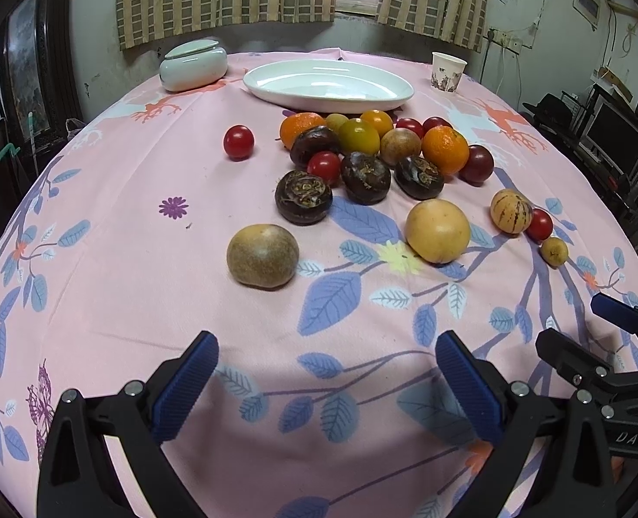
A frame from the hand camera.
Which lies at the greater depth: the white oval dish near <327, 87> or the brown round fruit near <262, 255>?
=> the white oval dish
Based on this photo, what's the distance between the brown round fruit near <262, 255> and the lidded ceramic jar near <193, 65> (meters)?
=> 0.445 meters
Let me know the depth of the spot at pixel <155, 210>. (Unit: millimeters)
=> 187 millimeters
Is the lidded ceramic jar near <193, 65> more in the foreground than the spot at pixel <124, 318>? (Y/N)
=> N
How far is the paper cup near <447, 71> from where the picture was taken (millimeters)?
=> 377 millimeters
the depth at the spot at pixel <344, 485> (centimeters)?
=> 9.0 centimeters
